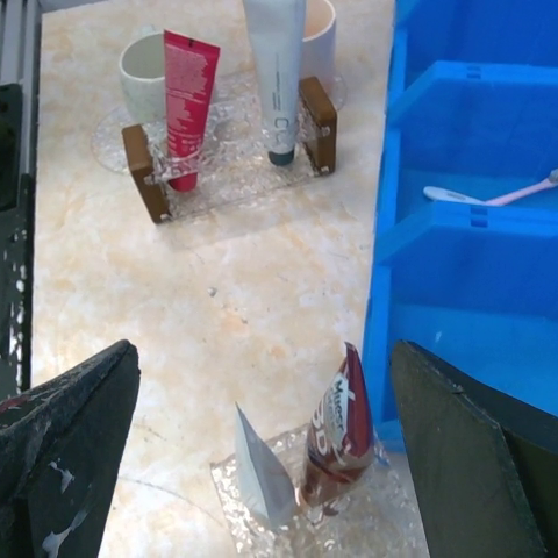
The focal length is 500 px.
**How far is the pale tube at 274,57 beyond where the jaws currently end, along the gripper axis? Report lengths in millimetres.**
Something like 320 mm.

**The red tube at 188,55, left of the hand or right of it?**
The red tube at 188,55? left.

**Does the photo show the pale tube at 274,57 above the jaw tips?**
Yes.

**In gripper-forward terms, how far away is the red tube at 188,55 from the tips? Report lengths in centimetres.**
Looks like 30.4 cm.

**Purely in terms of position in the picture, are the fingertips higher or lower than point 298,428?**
In the picture, the fingertips appear higher than point 298,428.

